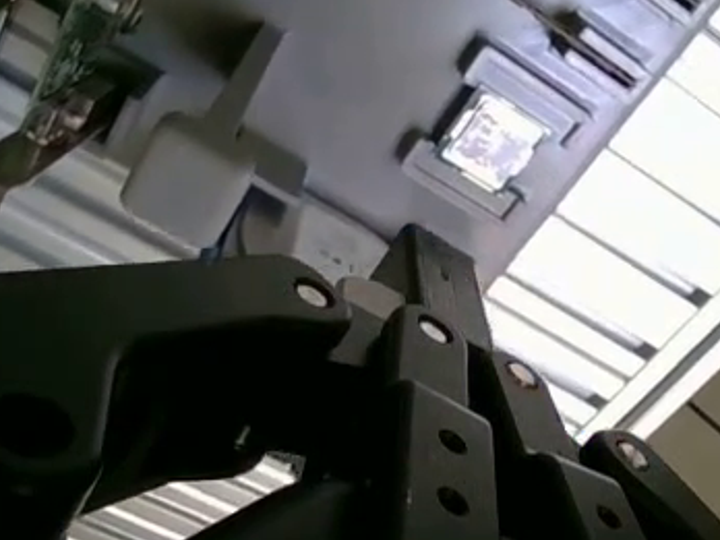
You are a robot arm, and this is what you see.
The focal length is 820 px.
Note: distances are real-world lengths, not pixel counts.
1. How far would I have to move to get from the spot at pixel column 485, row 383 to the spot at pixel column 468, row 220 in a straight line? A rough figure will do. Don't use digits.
Twenty-six centimetres.
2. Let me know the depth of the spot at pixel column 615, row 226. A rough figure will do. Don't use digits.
Thirty-eight centimetres.
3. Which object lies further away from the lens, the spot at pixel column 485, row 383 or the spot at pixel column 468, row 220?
The spot at pixel column 468, row 220.
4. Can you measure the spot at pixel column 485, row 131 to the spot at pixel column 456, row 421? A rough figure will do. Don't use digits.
Twenty-six centimetres.
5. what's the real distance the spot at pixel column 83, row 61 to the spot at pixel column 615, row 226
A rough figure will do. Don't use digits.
Twenty-four centimetres.
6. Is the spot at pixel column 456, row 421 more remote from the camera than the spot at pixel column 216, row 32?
No.
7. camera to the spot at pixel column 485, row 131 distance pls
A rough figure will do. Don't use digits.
Thirty-four centimetres.
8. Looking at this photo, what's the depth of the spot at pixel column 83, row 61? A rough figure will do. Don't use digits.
Thirty centimetres.
